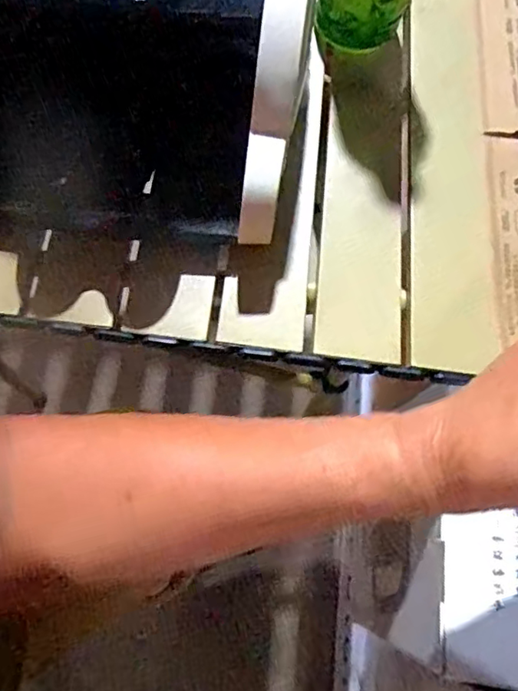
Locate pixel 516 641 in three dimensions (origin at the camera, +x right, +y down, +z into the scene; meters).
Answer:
(0.161, 0.185, 0.388)

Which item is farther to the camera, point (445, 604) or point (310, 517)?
point (445, 604)

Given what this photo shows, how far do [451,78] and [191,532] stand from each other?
1.331 ft

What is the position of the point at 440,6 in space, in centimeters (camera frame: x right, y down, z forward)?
(14.5, -27.2, 45.2)

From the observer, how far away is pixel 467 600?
0.394 meters

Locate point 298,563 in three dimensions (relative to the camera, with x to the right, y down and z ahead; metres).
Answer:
(0.051, 0.295, 0.815)

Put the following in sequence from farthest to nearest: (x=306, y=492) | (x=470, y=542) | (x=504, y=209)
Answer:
(x=504, y=209)
(x=470, y=542)
(x=306, y=492)

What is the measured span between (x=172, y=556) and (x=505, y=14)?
0.579 meters

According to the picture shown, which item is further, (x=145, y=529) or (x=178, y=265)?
(x=178, y=265)

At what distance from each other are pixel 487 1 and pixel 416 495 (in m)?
0.509

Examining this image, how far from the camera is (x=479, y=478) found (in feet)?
0.747

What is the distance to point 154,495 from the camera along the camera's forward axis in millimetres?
275

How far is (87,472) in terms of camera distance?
10.99 inches

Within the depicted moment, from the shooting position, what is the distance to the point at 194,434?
290mm

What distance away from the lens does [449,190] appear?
436 millimetres

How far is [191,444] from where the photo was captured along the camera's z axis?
0.940ft

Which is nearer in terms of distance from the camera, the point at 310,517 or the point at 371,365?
the point at 310,517

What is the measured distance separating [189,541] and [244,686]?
601 mm

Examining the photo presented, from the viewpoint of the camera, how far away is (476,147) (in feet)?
1.586

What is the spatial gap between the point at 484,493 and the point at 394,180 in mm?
236

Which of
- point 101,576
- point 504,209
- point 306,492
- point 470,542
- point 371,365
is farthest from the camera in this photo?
point 504,209

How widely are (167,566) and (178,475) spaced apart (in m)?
0.048

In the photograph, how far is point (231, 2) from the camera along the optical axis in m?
0.306
